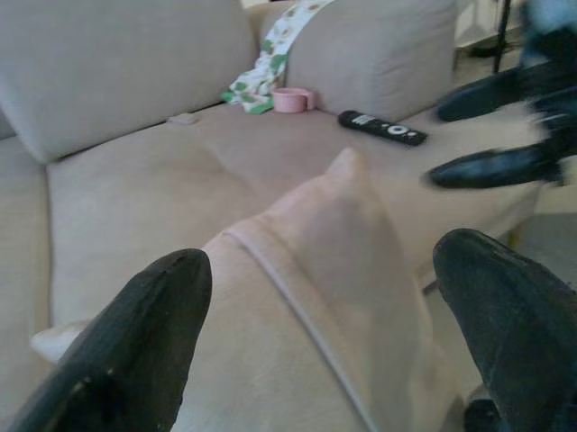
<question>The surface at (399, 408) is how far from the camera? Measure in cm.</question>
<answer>26.4 centimeters.</answer>
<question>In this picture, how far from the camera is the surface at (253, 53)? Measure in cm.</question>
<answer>86.3 centimeters.</answer>
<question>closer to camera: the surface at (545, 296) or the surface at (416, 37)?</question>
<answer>The surface at (545, 296).</answer>
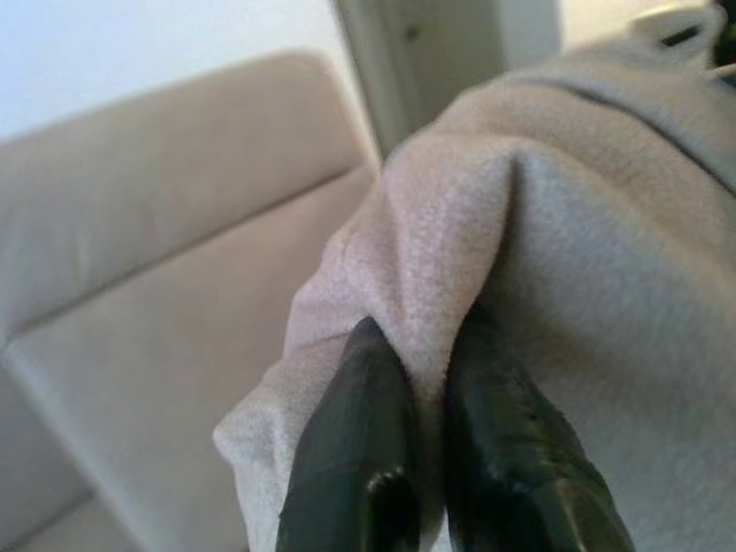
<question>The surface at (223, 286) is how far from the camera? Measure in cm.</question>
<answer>58.3 centimeters.</answer>
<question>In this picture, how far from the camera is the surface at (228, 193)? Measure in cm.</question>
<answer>59.5 centimeters.</answer>
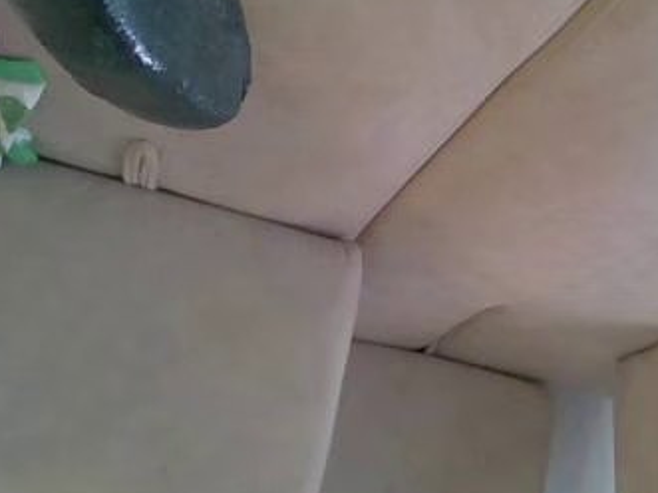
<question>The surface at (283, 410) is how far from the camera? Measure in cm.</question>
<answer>97.5 centimeters.</answer>
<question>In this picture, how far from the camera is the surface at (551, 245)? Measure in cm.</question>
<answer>97.8 centimeters.</answer>
